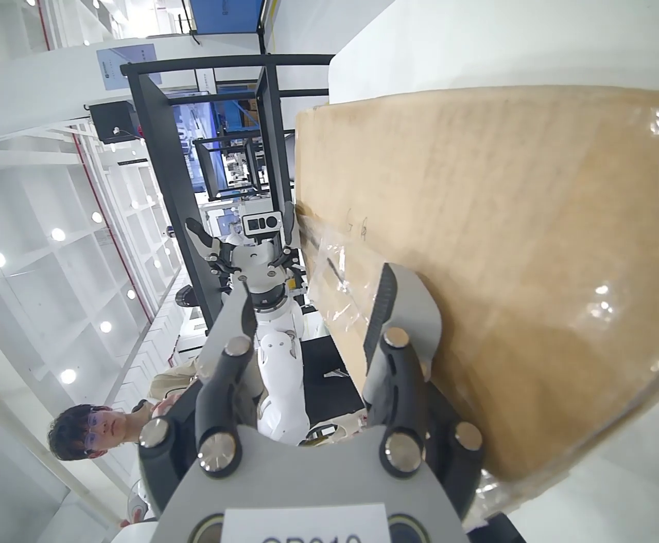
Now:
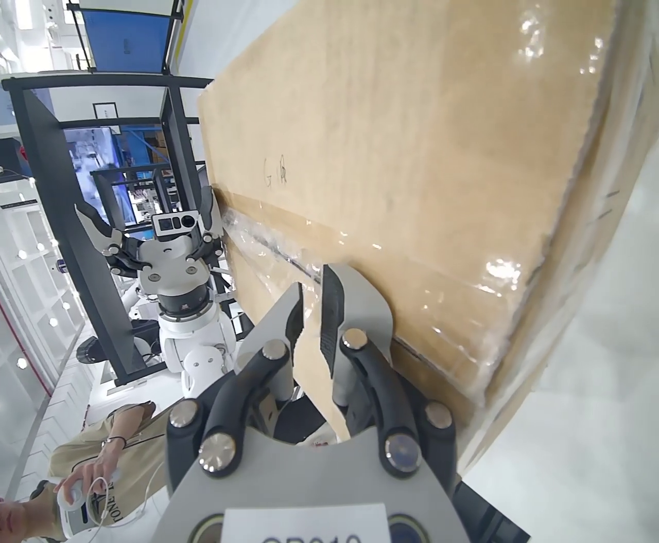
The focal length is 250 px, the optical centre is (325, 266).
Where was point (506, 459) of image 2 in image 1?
[554, 510]
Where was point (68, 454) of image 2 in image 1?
[165, 382]
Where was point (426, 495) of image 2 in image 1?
on the gripper
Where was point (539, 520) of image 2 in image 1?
out of view
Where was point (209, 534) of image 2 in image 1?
on the gripper
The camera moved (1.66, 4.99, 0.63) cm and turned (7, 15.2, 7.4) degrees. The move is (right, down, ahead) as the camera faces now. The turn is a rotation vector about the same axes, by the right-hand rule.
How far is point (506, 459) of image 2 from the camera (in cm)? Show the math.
Same point in image 1: (554, 510)
Lens distortion: too large to triangulate
Depth ~ 24.3 cm
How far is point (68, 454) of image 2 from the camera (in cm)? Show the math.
Same point in image 1: (165, 382)
Lens distortion: too large to triangulate
Depth ~ 60.9 cm
